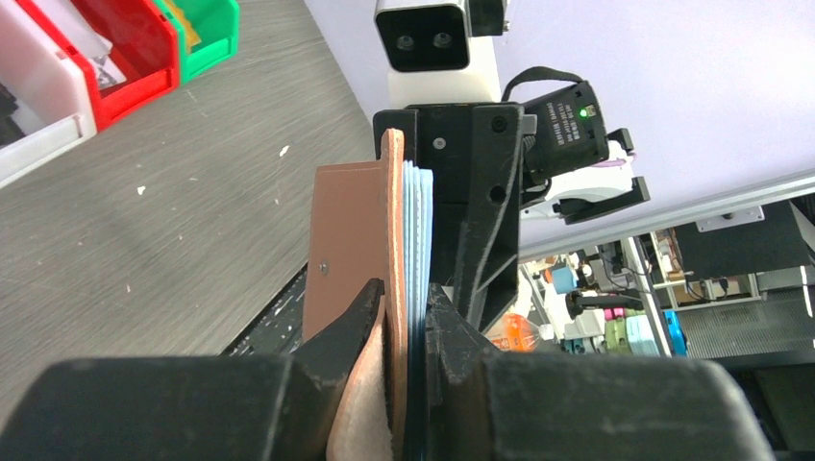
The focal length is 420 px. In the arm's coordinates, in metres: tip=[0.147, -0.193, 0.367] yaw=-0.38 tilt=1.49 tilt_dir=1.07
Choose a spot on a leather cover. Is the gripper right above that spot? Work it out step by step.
Leather cover: pixel (354, 230)
Where the gripper would land: (36, 392)
Gap right in the image ≈ 0.003 m
Gap up in the image ≈ 0.033 m
Image right, in the arm's axes = (cos(yaw), sin(yaw)) = (cos(-0.38), sin(-0.38)) = (0.929, -0.371)
Image up, in the arm's axes = (-sin(yaw), cos(yaw)) = (0.371, 0.929)
Move = gap right * image right + gap up * image up = 0.003 * (0.929, -0.371) + 0.033 * (0.371, 0.929) = (0.015, 0.030) m
Target = tip + move = (0.147, -0.193) + (0.015, 0.030) = (0.162, -0.163) m
Distance to move = sqrt(0.015^2 + 0.030^2) = 0.034 m
Lined up (within 0.02 m)? 0.034 >= 0.02, so no
